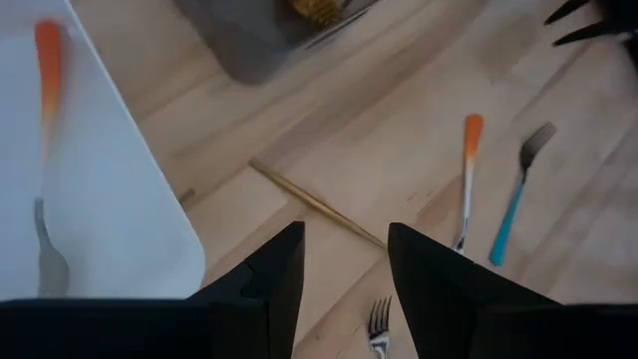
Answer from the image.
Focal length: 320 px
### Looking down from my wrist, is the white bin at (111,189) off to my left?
yes

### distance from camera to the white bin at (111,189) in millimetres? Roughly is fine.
212

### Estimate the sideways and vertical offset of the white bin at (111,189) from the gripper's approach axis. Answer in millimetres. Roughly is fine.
left: 149, then down: 22

